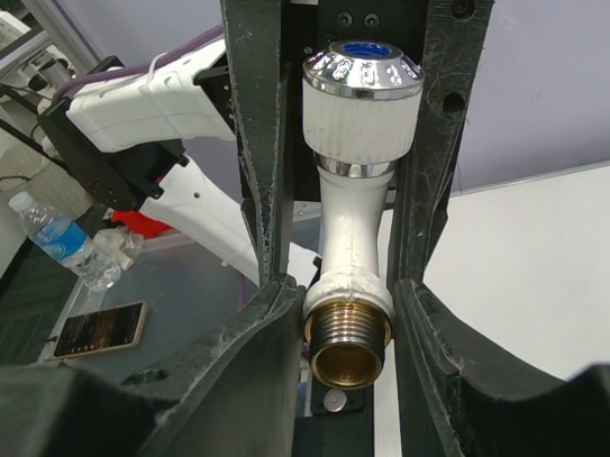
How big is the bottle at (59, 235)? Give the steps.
Real span ≈ 22.8 cm
Edge pixels: (14, 196), (114, 283)
Span in the image = √((114 - 14)² + (283 - 196)²) = 133 px
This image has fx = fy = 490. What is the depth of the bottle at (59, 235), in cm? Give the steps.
Distance = focal length × real span / span in the image = 490 × 22.8 / 133 = 84.0 cm
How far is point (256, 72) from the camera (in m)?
0.171
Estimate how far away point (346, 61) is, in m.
0.143
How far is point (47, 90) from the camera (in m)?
0.847
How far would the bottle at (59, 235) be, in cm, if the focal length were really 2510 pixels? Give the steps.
Distance = focal length × real span / span in the image = 2510 × 22.8 / 133 = 430.3 cm
